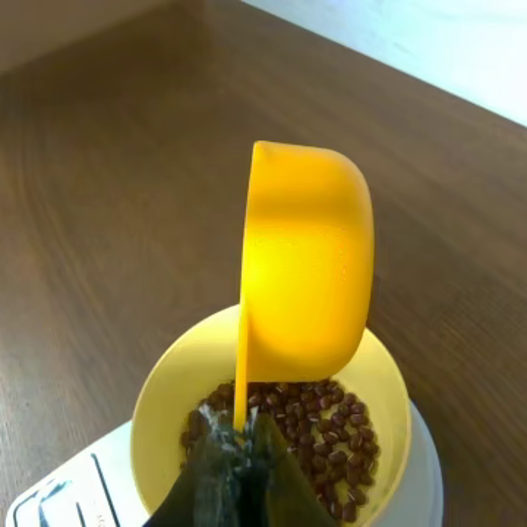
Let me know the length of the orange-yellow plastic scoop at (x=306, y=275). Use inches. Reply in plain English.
Taking its longest dimension, the orange-yellow plastic scoop at (x=306, y=275) measures about 2.1 in.
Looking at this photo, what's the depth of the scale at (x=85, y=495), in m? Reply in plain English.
The range from the camera to the scale at (x=85, y=495) is 0.259 m.
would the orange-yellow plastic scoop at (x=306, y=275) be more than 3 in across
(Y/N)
N
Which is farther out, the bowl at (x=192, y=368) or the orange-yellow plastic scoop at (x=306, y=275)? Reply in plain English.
Of the bowl at (x=192, y=368) and the orange-yellow plastic scoop at (x=306, y=275), the one farther from the camera is the bowl.
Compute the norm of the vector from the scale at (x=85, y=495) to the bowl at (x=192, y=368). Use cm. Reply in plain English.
The scale at (x=85, y=495) and the bowl at (x=192, y=368) are 9.8 cm apart.
